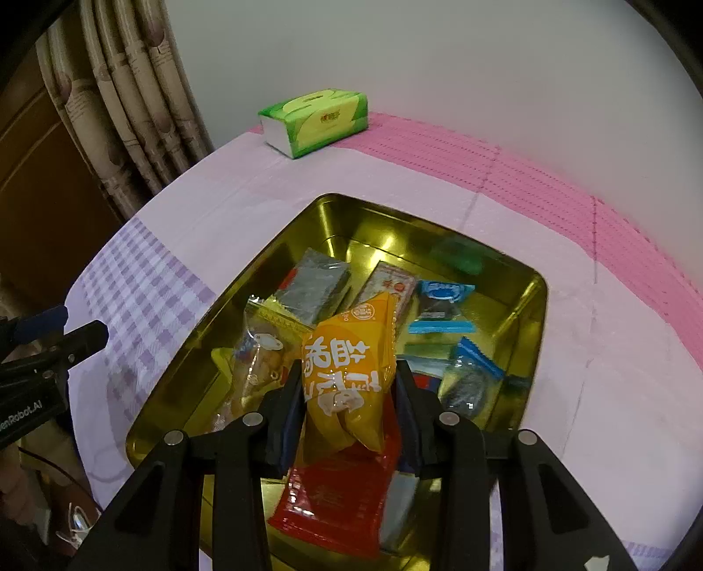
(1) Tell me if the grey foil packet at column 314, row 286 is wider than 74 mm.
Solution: no
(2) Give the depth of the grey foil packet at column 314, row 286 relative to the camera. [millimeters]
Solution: ~175 mm
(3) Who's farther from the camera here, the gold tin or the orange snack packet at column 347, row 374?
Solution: the gold tin
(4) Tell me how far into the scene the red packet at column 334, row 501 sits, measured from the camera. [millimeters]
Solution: ~104 mm
